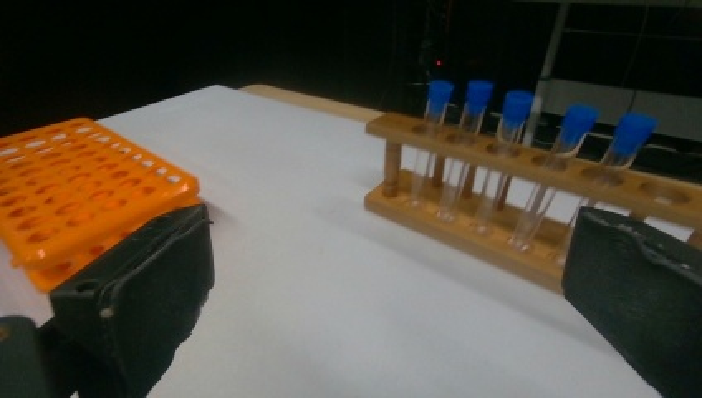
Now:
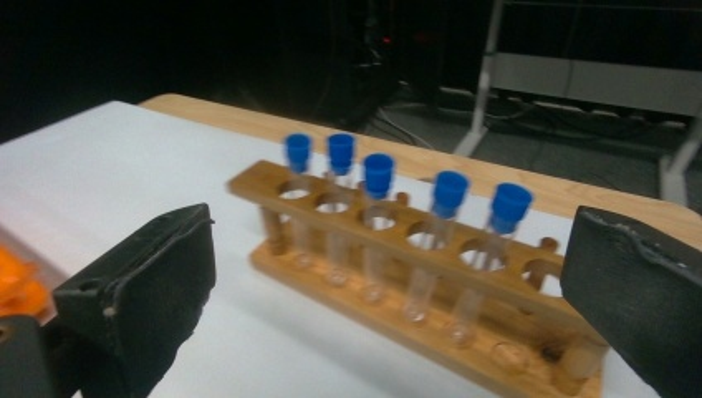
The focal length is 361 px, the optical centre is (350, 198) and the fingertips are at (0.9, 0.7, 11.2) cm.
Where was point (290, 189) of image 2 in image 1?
[422, 130]
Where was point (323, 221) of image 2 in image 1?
[457, 151]
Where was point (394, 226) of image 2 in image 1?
[519, 157]
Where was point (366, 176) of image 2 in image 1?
[505, 109]
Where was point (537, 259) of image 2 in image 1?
[650, 183]
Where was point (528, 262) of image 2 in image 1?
[643, 184]
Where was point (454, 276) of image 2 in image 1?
[578, 188]
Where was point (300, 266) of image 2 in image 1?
[412, 206]
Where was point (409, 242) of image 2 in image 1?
[536, 167]
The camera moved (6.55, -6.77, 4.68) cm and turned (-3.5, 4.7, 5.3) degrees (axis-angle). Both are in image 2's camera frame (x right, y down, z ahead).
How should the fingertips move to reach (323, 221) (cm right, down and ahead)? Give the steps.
Same point in image 1: (457, 151)
Lens distortion: small
Without the rotation = (457, 151) rotated by (3.5, -4.7, -5.3) degrees = (421, 121)
Disparity in y = 121 - 221 = -100 px
Pixels from centre = 121 - 198 = -77 px
Depth = (focal length · move down - pixels from centre · move ahead) / disparity = (361 · (-6.77) - (-77) · 4.68) / (-100) = (-2443.97 - (-360.36)) / (-100) = -2083.61 / (-100) = 20.8 cm
Right of the camera = (x - centre x) · depth / focal length = (323 - 350) · 20.8 / 361 = -1.6 cm
Down from the camera = (y - centre y) · depth / focal length = (221 - 198) · 20.8 / 361 = 1.3 cm
From the fingertips = (right, down, depth) - fingertips = (-1.6, 1.3, 20.8) - (0.9, 0.7, 11.2) = (-2.5, 0.6, 9.6) cm
Is that point where the fingertips would close? no
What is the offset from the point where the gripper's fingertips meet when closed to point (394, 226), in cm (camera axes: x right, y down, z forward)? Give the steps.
Same point in image 1: (519, 157)
Lens distortion: small
Without the rotation = (519, 157) rotated by (3.5, -4.7, -5.3) degrees = (480, 122)
Disparity in y = 122 - 226 = -104 px
Pixels from centre = 122 - 198 = -76 px
Depth = (focal length · move down - pixels from centre · move ahead) / disparity = (361 · (-6.77) - (-76) · 4.68) / (-104) = (-2443.97 - (-355.68)) / (-104) = -2088.29 / (-104) = 20.1 cm
Right of the camera = (x - centre x) · depth / focal length = (394 - 350) · 20.1 / 361 = 2.4 cm
Down from the camera = (y - centre y) · depth / focal length = (226 - 198) · 20.1 / 361 = 1.6 cm
From the fingertips = (right, down, depth) - fingertips = (2.4, 1.6, 20.1) - (0.9, 0.7, 11.2) = (1.5, 0.9, 8.9) cm
Is that point where the fingertips would close? no
